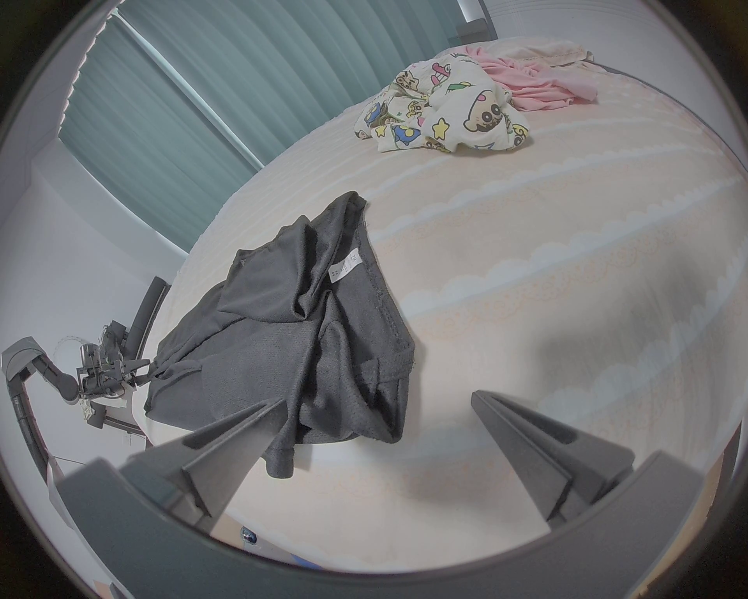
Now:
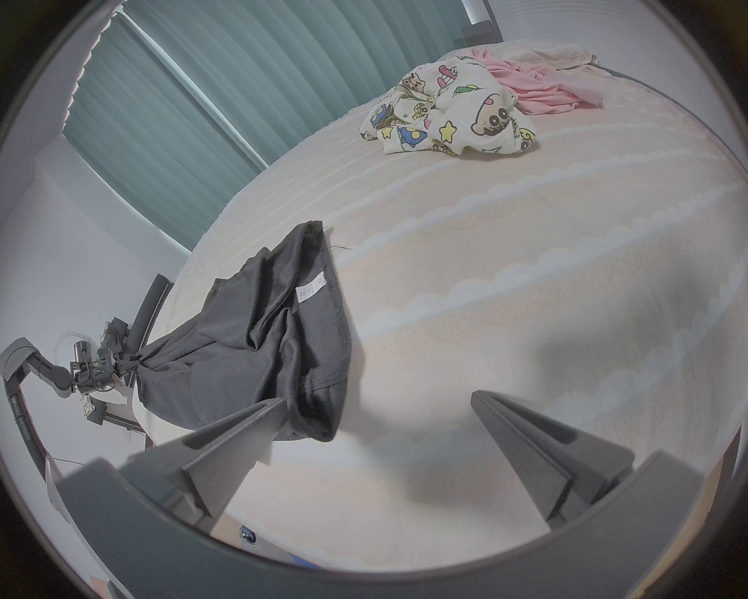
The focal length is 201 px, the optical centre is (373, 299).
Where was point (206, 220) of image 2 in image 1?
[203, 222]
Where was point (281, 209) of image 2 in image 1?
[277, 209]
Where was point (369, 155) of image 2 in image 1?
[363, 154]
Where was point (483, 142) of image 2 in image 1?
[476, 138]
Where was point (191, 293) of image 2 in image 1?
[191, 292]
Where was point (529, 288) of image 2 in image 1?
[523, 283]
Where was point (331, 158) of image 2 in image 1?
[326, 157]
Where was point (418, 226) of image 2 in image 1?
[412, 223]
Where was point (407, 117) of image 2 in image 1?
[401, 115]
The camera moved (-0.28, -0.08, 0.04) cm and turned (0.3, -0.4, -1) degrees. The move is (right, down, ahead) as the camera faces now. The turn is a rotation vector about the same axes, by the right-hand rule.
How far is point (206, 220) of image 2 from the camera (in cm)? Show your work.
Same point in image 1: (203, 222)
Lens distortion: too large to triangulate
Depth by eye ≈ 166.7 cm
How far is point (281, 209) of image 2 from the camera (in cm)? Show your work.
Same point in image 1: (277, 209)
Lens distortion: too large to triangulate
Depth by eye ≈ 35.6 cm
